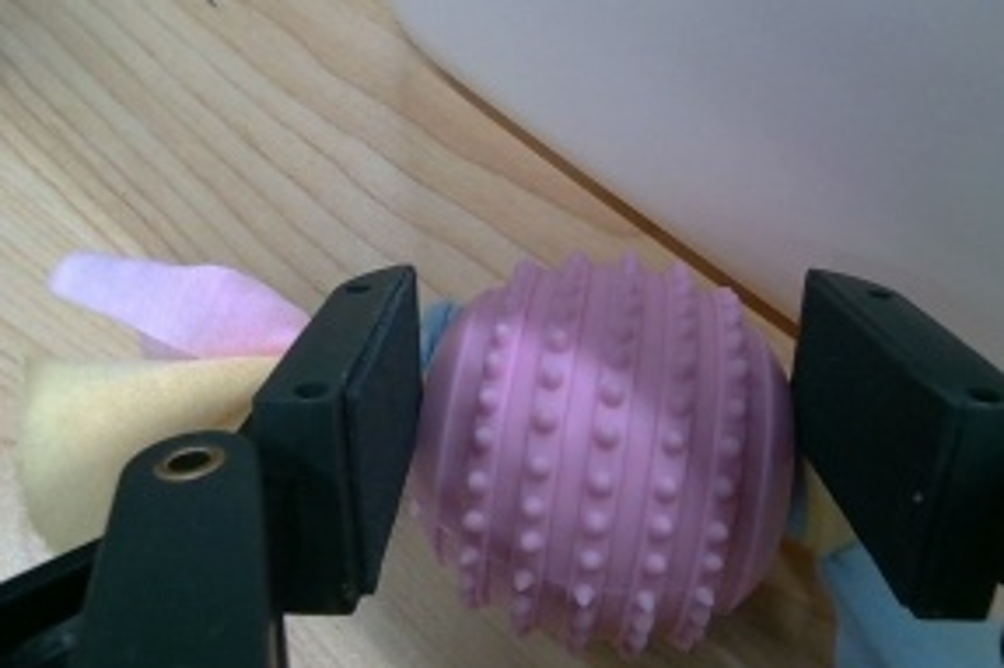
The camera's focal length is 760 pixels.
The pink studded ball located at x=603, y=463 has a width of 1.8 in.
